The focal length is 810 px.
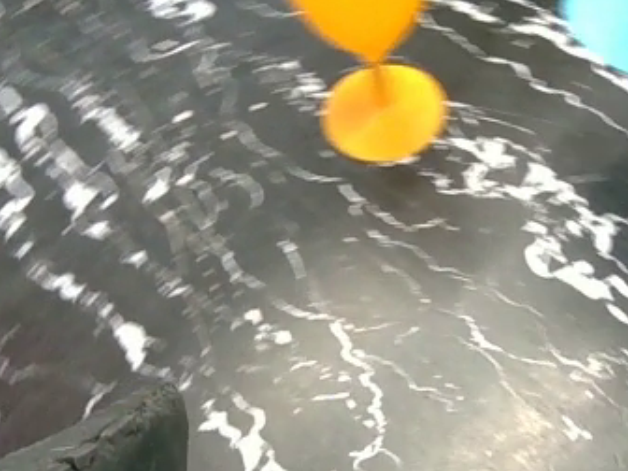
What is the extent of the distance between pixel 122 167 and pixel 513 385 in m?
0.277

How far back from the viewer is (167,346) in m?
0.458

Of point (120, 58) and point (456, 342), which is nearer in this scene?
point (456, 342)

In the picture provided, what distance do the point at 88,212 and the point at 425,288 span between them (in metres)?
0.212

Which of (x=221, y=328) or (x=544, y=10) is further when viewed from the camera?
(x=544, y=10)

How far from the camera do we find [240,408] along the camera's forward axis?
431 mm

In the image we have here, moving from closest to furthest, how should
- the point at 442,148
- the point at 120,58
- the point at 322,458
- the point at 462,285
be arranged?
the point at 322,458, the point at 462,285, the point at 442,148, the point at 120,58

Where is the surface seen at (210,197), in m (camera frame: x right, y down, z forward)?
(-0.060, -0.022, 0.503)

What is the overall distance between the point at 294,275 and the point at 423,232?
77 mm

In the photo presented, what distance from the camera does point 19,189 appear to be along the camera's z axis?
0.535 meters

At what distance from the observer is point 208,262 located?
48.0 centimetres

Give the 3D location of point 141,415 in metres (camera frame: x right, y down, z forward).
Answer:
(-0.027, 0.028, 0.130)

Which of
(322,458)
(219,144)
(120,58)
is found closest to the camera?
(322,458)

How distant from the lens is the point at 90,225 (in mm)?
510

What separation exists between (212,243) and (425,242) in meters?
0.124

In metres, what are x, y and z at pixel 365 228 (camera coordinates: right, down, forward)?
(0.031, -0.003, 0.470)

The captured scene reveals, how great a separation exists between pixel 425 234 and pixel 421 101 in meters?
0.094

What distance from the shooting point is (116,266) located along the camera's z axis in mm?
491

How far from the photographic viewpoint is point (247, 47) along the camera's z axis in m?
0.559

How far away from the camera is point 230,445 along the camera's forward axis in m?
0.421

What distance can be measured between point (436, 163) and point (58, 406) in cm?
25.1

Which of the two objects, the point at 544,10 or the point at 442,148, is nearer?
the point at 442,148

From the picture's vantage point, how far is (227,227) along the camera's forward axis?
0.490 m
